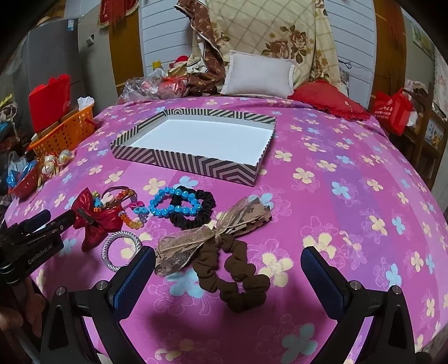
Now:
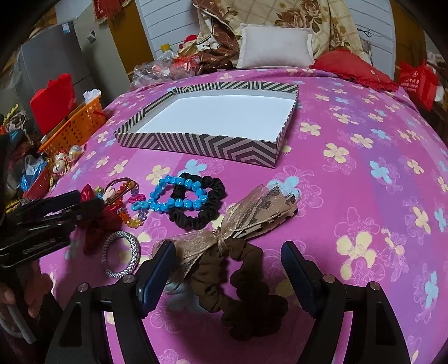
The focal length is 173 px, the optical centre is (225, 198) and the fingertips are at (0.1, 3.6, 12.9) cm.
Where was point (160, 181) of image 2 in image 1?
[160, 191]
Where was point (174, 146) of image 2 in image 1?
[169, 162]
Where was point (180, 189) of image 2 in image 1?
[177, 198]
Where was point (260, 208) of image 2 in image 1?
[246, 212]
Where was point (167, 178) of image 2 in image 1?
[166, 189]
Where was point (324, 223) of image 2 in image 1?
[292, 226]
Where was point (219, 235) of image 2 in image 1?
[216, 231]
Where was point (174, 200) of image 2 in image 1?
[174, 206]
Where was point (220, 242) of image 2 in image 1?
[216, 235]
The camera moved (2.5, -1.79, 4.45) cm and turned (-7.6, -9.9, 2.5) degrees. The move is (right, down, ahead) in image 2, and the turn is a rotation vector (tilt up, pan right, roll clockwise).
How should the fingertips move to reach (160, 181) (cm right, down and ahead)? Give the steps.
Same point in image 1: (160, 191)
Lens distortion: small
With the camera's turn undone = (160, 191) rotated by (7.6, 9.9, -2.5) degrees = (191, 171)
Disparity in x = 191 - 160 = 31 px
Pixels from centre = 191 - 225 = -34 px
Depth = (focal length · move right - pixels from centre · move ahead) / disparity = (173 · 2.5 - (-34) · 4.45) / 31 = (432.5 - (-151.3)) / 31 = 583.8 / 31 = 18.8 cm
Right of the camera ≈ -7.5 cm
Down from the camera ≈ -2.0 cm
From the fingertips = (right, down, depth) - fingertips = (-7.5, -2.0, 18.8) - (0.1, 3.6, 12.9) = (-7.6, -5.6, 5.9) cm
Between the fingers? no
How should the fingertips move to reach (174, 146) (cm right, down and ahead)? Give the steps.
Same point in image 1: (169, 162)
Lens distortion: small
With the camera's turn undone = (169, 162) rotated by (7.6, 9.9, -2.5) degrees = (197, 141)
Disparity in x = 197 - 174 = 23 px
Pixels from centre = 197 - 225 = -28 px
Depth = (focal length · move right - pixels from centre · move ahead) / disparity = (173 · 2.5 - (-28) · 4.45) / 23 = (432.5 - (-124.6)) / 23 = 557.1 / 23 = 24.2 cm
Right of the camera ≈ -7.6 cm
Down from the camera ≈ -7.9 cm
From the fingertips = (right, down, depth) - fingertips = (-7.6, -7.9, 24.2) - (0.1, 3.6, 12.9) = (-7.7, -11.5, 11.3) cm
Between the fingers? no
